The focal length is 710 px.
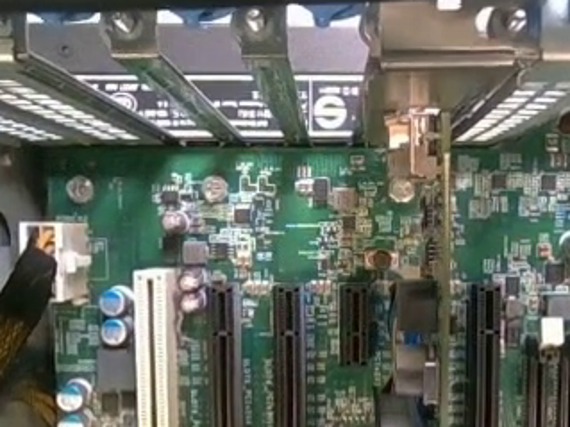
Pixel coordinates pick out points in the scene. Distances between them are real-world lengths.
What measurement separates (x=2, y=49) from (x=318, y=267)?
4.98 inches

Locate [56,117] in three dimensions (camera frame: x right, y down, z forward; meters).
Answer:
(-0.053, -0.022, 0.174)

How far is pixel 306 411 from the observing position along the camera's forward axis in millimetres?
220

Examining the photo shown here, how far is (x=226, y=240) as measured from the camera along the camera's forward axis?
225 mm

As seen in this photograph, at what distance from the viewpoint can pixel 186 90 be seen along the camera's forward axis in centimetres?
14.7

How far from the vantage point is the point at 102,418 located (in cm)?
22.3

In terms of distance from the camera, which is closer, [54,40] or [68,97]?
[54,40]

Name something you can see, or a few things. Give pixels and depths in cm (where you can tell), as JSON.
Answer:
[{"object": "motherboard", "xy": [267, 220], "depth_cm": 22.5}, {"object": "gpu", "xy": [410, 354]}]

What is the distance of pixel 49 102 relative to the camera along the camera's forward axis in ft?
0.51

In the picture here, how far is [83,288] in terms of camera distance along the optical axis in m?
0.22

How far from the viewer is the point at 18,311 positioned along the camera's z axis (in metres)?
0.17

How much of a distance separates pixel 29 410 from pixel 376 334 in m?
0.11

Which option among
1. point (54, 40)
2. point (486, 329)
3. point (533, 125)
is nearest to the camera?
point (54, 40)

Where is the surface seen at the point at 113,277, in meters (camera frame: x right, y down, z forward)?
(-0.053, 0.021, 0.226)

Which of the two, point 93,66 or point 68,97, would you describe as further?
point 68,97

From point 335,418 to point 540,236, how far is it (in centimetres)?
8.8

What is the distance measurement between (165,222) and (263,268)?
3.4 cm

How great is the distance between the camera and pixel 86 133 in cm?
20.3
